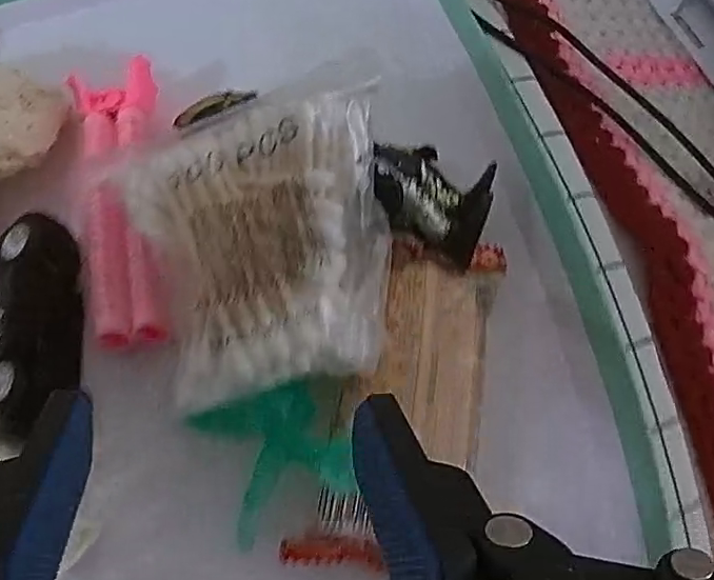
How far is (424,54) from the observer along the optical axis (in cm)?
25.1

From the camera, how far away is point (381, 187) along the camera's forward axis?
0.180 meters

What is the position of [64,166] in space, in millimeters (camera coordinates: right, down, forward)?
(-102, -43, 210)

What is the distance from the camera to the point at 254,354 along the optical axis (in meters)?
0.155

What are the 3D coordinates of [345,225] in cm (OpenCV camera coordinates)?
(-0.3, -1.6, 15.8)

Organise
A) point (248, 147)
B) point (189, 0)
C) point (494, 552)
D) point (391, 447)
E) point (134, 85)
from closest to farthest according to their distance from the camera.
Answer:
point (494, 552) → point (391, 447) → point (248, 147) → point (134, 85) → point (189, 0)

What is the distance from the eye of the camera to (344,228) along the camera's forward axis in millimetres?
158

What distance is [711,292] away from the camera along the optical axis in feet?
0.726

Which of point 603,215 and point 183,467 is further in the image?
point 603,215

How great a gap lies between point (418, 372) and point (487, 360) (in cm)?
3.5

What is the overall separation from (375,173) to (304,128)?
24mm

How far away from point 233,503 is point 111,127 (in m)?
0.129

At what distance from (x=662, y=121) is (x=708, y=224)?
0.156ft

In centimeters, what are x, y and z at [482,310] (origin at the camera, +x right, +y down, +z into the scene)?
(3.8, 0.6, 19.4)

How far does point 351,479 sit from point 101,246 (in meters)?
0.100

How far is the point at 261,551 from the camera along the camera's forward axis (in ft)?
0.567

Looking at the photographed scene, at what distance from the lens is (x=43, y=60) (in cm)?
24.6

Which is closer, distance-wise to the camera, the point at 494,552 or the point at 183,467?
the point at 494,552

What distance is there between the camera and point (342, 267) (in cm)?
15.6

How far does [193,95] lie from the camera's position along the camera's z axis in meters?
0.239

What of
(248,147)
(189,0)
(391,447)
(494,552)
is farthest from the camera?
(189,0)

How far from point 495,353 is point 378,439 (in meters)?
0.104

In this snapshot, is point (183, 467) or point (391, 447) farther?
point (183, 467)
